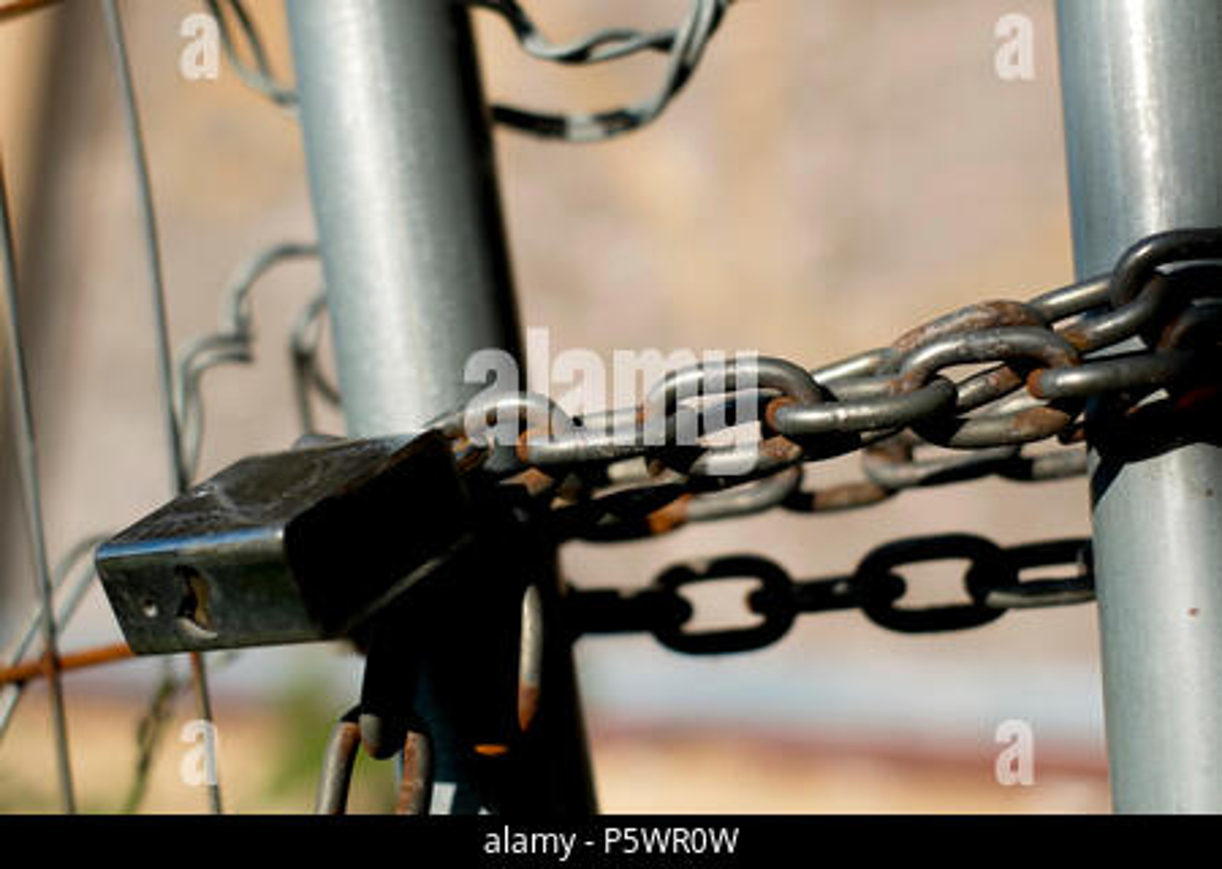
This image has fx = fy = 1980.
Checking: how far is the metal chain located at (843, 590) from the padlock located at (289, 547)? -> 14.6 centimeters.
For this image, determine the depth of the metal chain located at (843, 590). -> 44.9 centimeters.
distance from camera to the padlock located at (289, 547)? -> 35.5 centimeters.
